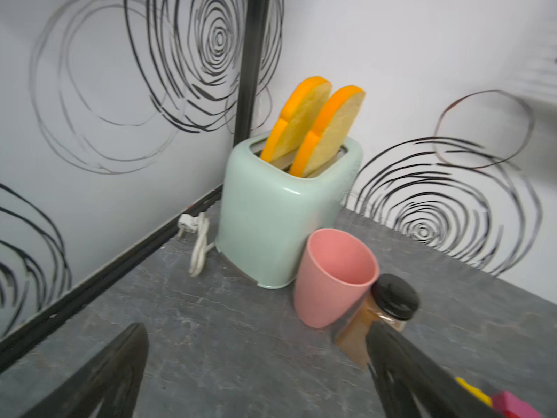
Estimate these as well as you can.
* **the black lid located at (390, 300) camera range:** 235 millimeters
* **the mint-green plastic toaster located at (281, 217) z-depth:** 253 millimeters
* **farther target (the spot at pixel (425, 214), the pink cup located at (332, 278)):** the spot at pixel (425, 214)
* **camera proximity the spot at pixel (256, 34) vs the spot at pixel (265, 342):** the spot at pixel (265, 342)
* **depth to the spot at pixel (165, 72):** 324 millimeters
